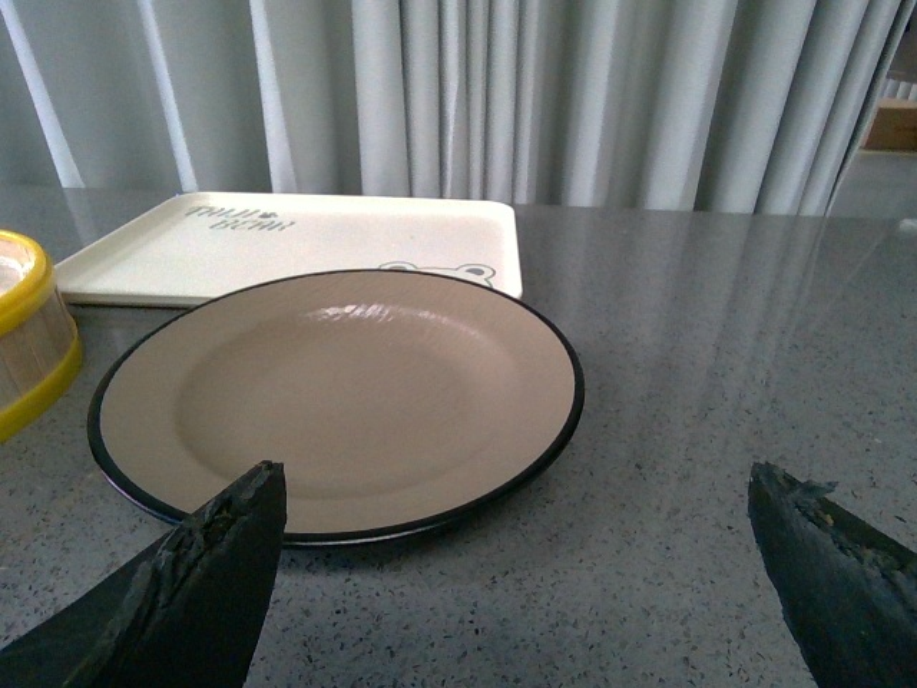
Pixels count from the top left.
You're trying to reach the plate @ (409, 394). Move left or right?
Left.

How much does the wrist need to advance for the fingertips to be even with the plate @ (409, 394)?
0.175 m.

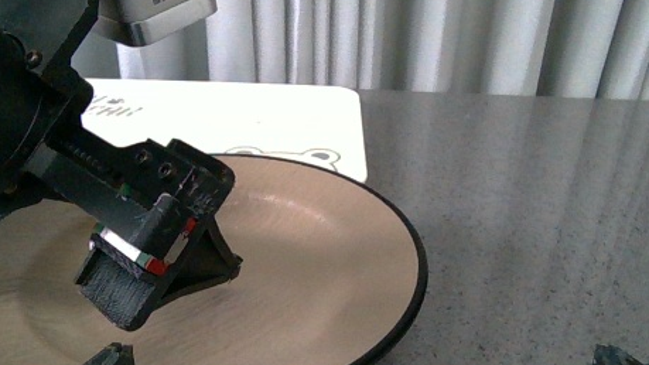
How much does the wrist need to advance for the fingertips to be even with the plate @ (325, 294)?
0.154 m.

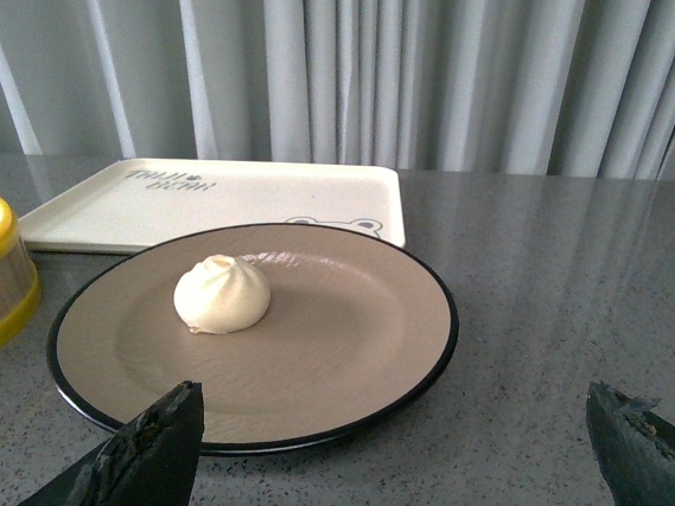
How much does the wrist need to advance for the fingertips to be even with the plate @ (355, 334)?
0.164 m.

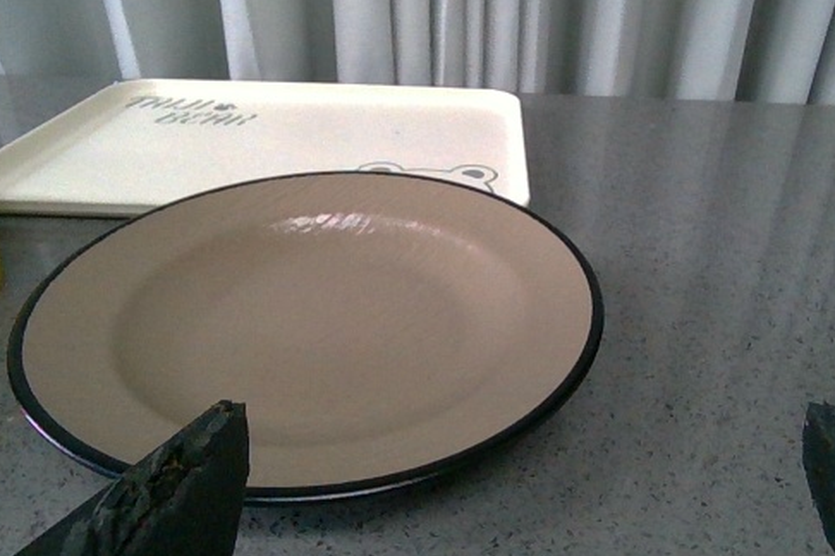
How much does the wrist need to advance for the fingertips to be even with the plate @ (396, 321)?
0.175 m.

